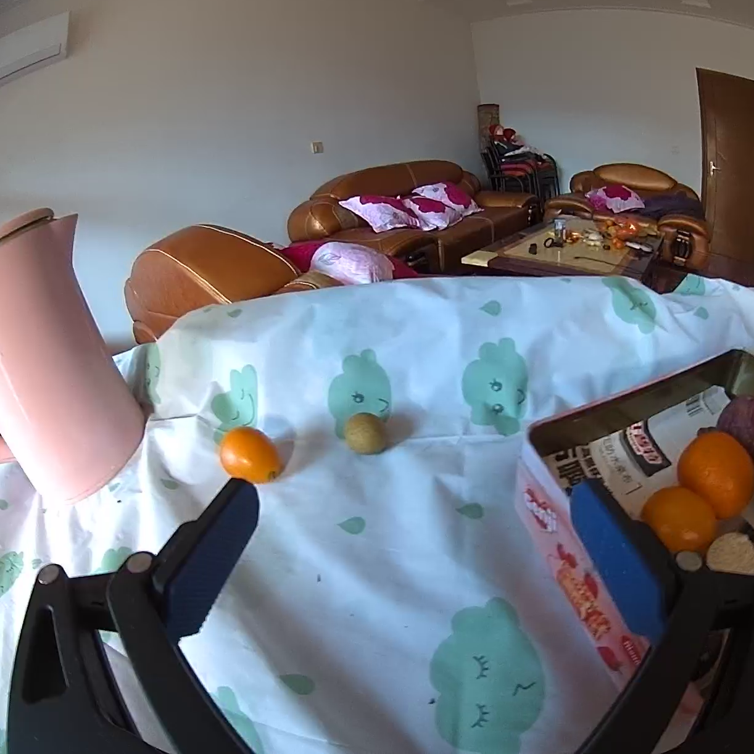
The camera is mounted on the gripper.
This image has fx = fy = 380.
10 mm of clearance, enough for the small yellow fruit at pixel (363,429)? Write 1 for yes and 0 for no.

0

Please report the distance between the lens and the small orange fruit at pixel (247,454).

205 mm

